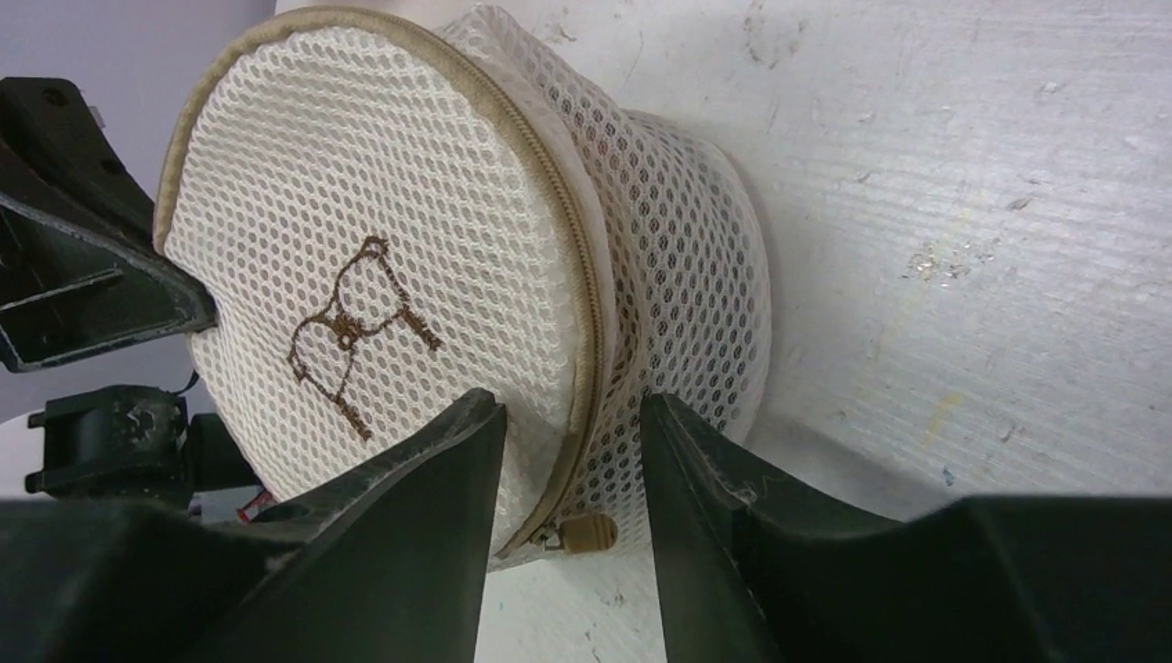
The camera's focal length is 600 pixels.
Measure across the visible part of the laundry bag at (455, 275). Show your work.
Real size ≈ 19.6 cm
Endpoints: (161, 180), (765, 375)
Size in the image = sqrt((765 - 161)^2 + (375 - 180)^2) = 635 px
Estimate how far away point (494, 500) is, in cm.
12.5
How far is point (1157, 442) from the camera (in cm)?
11.5
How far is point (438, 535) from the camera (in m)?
0.078
